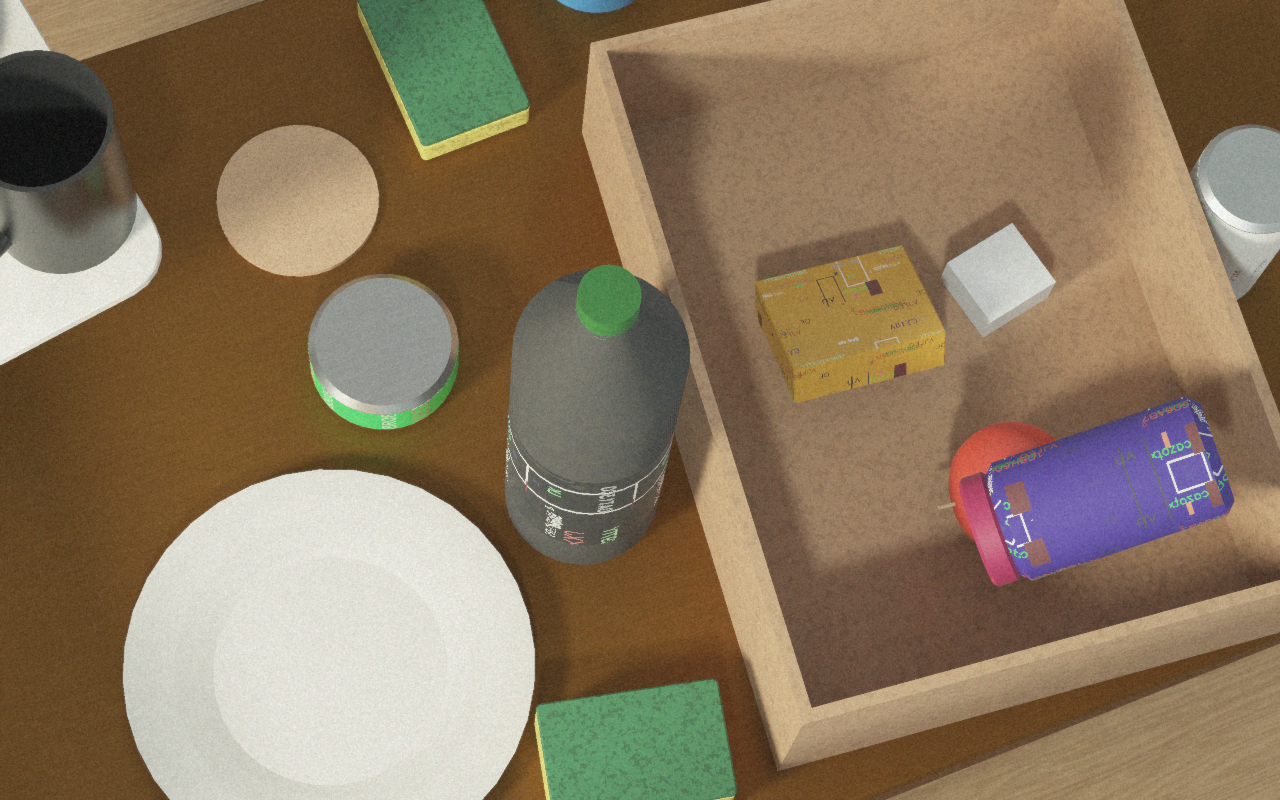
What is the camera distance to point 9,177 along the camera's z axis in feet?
4.984

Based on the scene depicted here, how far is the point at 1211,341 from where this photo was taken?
1.577 m

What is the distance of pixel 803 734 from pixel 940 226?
0.352m

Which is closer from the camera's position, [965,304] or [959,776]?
[965,304]

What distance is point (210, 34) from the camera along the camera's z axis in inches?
66.50

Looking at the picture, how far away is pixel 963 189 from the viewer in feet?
5.521

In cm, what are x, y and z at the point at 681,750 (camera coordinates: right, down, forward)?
(2.2, 18.9, 152.5)

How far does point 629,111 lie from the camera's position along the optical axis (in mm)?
1656

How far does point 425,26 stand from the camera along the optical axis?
167.0cm

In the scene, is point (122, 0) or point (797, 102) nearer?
point (797, 102)

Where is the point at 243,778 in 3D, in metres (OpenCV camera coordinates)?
(-0.216, 0.206, 1.537)

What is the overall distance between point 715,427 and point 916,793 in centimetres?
77.1

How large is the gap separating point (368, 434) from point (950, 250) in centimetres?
36.0

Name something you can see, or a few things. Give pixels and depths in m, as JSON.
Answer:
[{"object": "can", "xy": [383, 351], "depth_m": 1.593}, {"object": "jar", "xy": [1097, 492], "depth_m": 1.475}]

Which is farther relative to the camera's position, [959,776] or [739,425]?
[959,776]

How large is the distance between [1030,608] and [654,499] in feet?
0.751

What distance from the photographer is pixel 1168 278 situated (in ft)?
5.315

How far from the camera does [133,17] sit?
236.7 cm
